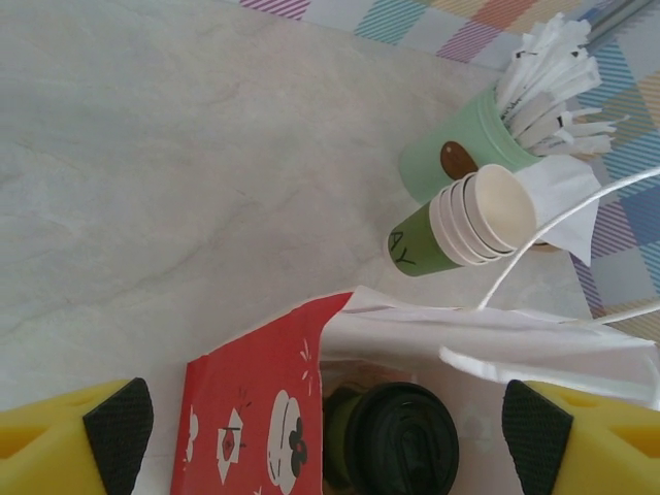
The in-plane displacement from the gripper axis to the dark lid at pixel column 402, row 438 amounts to 5.4cm right and 16.7cm down.
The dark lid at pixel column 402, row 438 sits 21.5cm from the gripper's fingertips.
